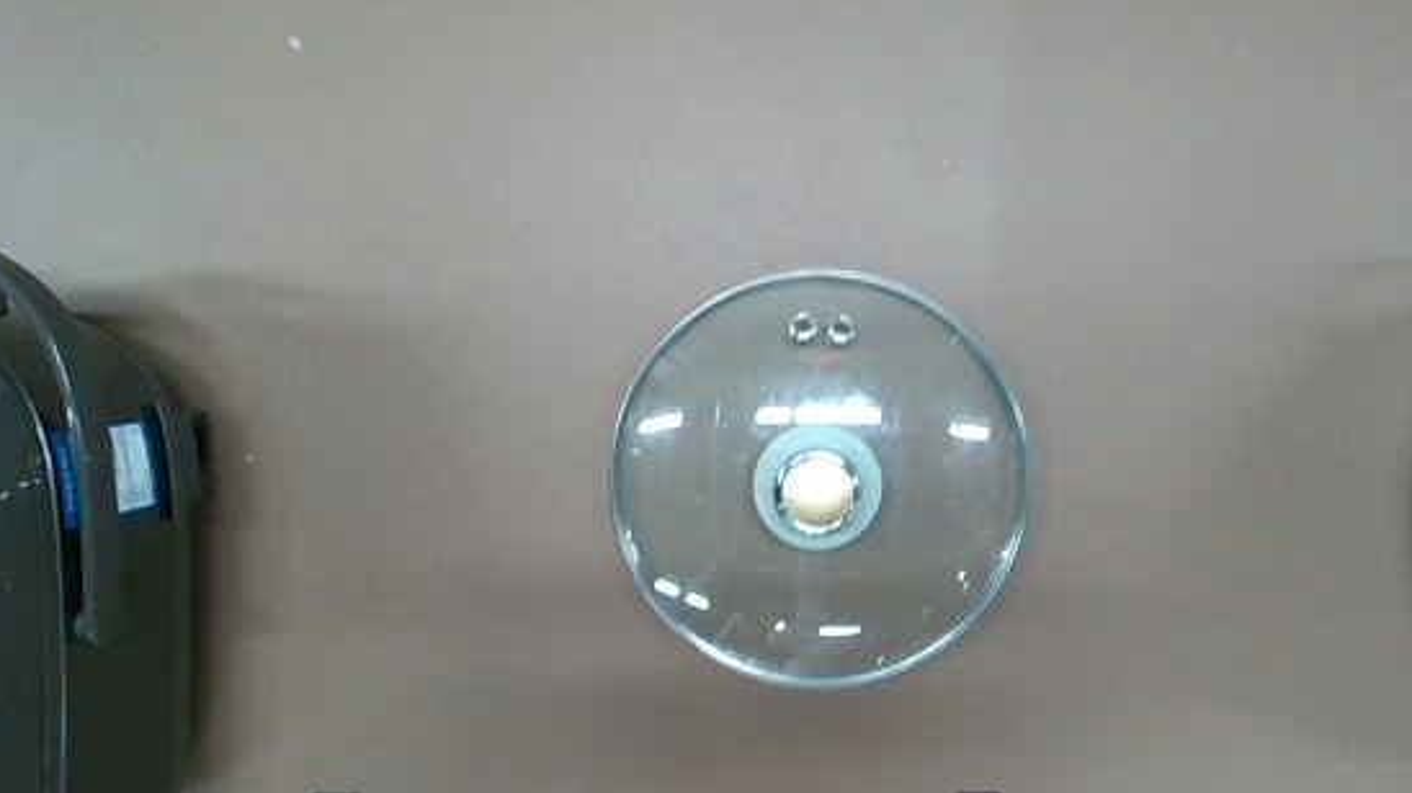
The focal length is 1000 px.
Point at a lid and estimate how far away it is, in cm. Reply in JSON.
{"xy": [823, 493], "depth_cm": 51.6}
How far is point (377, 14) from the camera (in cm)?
57.0
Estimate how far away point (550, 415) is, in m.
0.583
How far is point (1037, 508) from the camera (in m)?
0.570
